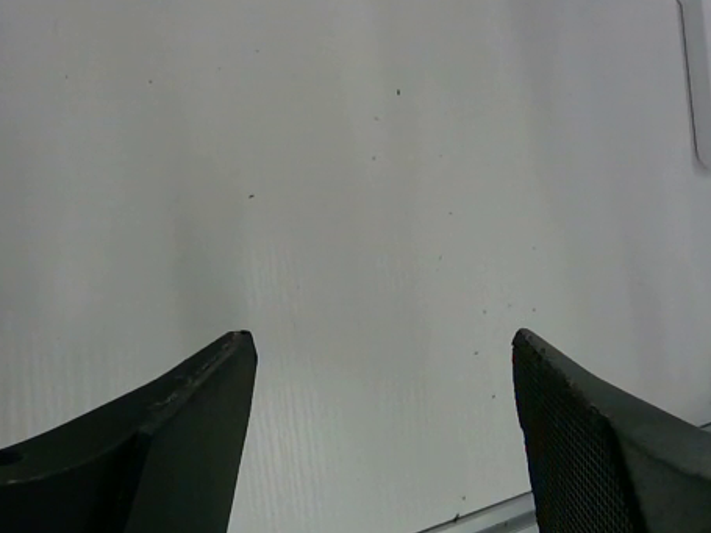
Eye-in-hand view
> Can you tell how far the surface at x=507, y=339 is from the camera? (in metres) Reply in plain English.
The depth is 0.400 m.
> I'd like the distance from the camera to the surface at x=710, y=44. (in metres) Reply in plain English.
It's 0.526 m away.
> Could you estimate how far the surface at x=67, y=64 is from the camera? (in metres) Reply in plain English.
The depth is 0.276 m.
